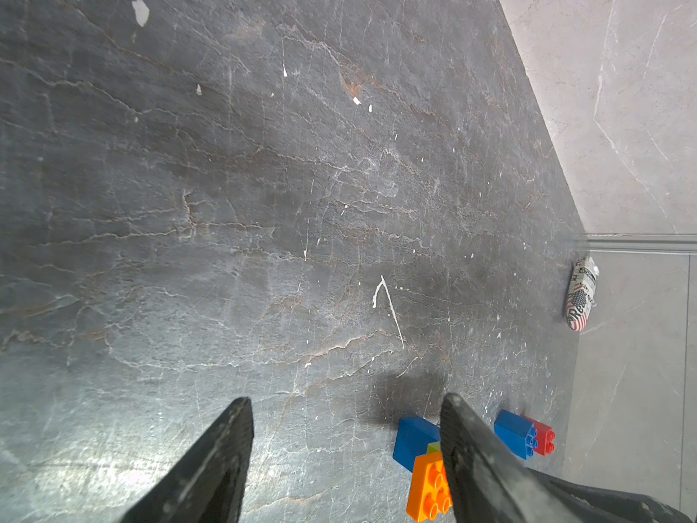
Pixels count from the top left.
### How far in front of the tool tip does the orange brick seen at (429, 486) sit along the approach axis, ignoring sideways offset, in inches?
About 1.5 in

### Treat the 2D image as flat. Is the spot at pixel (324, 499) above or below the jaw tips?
Below

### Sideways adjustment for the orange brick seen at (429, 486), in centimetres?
5.3 cm to the right

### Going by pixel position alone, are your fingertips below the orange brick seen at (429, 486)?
No

